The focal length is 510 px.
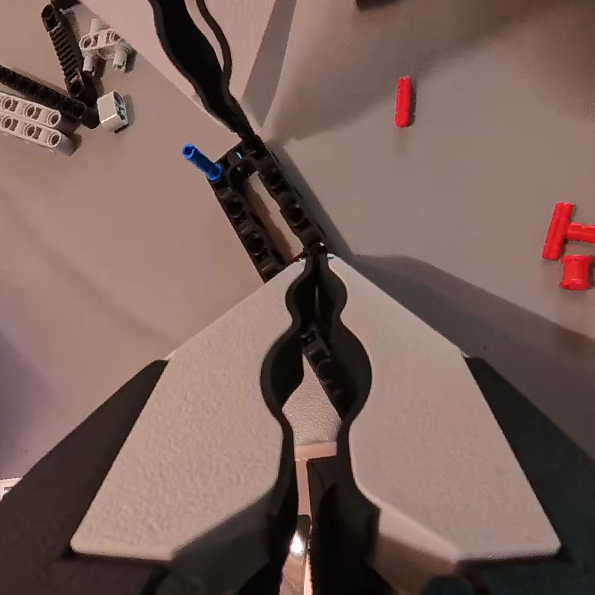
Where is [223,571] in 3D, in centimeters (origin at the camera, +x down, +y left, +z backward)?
(3.7, 1.0, -6.8)

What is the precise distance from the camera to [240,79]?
0.136 meters

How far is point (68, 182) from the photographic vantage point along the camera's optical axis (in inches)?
8.56

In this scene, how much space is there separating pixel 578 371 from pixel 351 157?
0.094 metres

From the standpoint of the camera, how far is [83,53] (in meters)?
0.222

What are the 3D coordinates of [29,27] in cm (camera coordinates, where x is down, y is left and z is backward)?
(-12.6, 12.5, -25.0)

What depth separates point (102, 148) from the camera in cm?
21.4

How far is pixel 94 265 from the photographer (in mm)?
202

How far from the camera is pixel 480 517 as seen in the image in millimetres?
65

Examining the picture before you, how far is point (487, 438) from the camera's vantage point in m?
0.077

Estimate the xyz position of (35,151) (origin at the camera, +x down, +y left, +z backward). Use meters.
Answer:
(-0.063, 0.113, -0.230)

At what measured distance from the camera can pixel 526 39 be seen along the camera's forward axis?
5.99 inches

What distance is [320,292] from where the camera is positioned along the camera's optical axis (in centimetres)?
13.3
